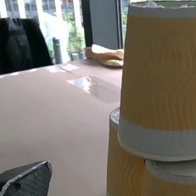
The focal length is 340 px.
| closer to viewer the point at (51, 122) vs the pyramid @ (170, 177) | the pyramid @ (170, 177) |
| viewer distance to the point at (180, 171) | 7 inches |
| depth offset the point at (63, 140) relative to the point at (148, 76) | 9 inches |
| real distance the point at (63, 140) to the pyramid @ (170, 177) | 10 inches |
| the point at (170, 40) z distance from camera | 7 inches |
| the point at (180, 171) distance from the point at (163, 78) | 2 inches |
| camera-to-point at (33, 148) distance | 16 inches |
